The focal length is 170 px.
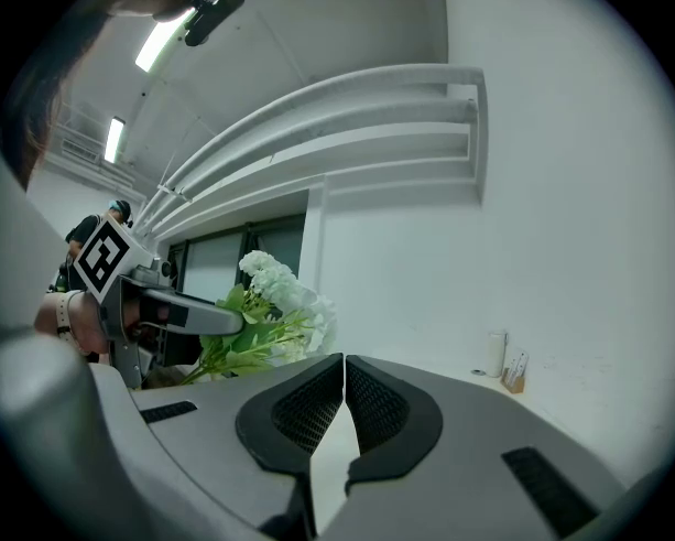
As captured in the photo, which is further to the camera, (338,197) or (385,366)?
(338,197)

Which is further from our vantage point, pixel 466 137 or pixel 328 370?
pixel 466 137

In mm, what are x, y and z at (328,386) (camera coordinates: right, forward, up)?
(-6, 87, -68)

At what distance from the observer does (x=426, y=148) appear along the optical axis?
0.820 metres

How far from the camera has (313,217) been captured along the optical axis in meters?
0.987

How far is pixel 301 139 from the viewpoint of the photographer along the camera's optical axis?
852mm

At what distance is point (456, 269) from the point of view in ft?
2.297

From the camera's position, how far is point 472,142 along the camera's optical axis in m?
0.632

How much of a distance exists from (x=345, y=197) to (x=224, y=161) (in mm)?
1014

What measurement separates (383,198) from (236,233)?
165.2 centimetres

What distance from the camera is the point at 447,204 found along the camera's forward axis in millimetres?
763

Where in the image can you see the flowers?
[275, 303]

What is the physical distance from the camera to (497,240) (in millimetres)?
572

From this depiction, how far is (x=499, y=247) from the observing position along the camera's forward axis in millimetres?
556

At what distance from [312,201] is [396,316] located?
85.2 centimetres

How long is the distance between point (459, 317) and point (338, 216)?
857 mm

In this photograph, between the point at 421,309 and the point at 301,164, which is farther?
the point at 301,164

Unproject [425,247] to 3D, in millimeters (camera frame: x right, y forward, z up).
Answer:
(445, 773, 118)
